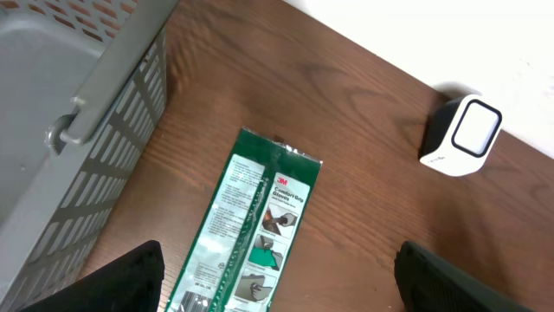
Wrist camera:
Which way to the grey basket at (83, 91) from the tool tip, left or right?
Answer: left
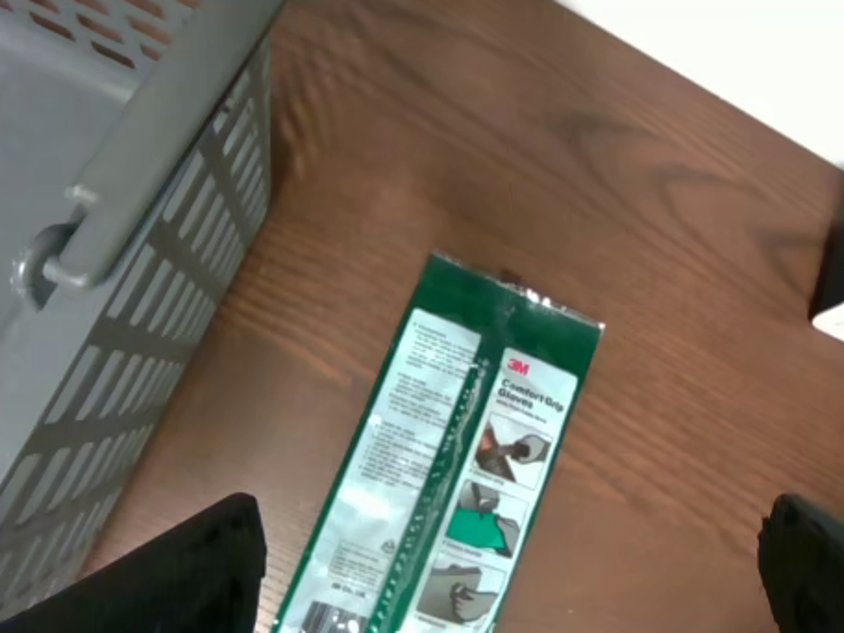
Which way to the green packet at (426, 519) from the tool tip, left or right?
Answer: left
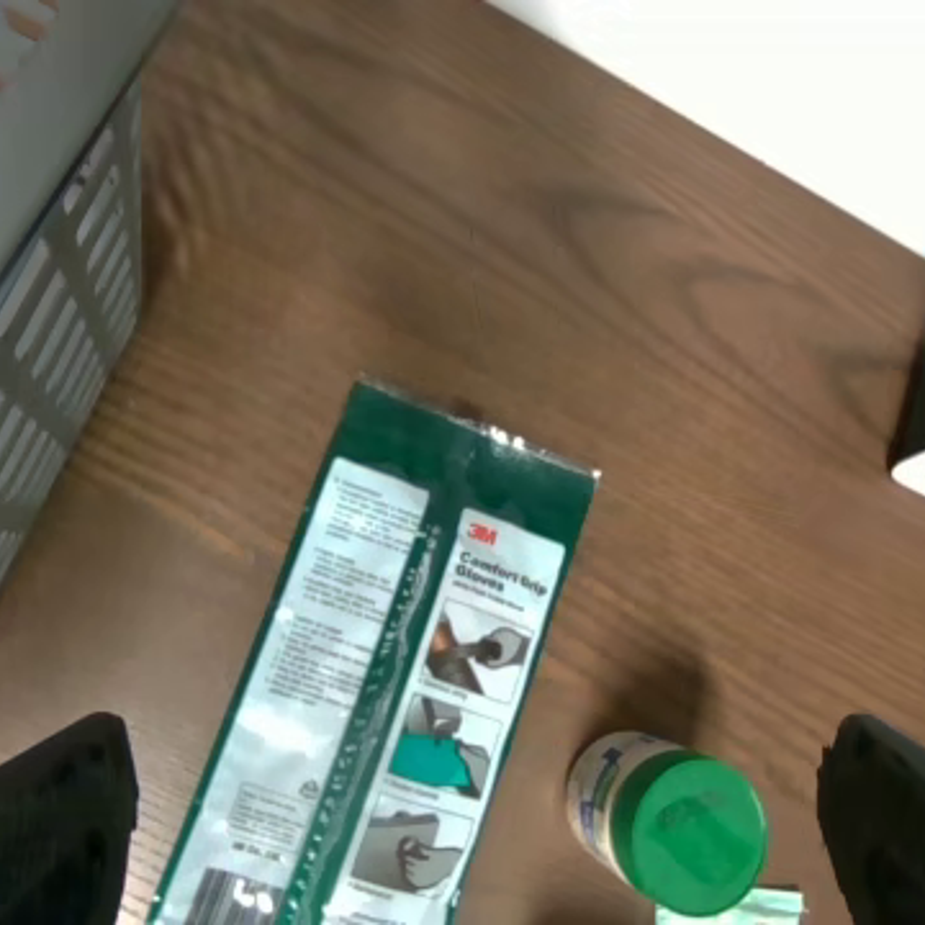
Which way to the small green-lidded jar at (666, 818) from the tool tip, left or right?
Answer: right
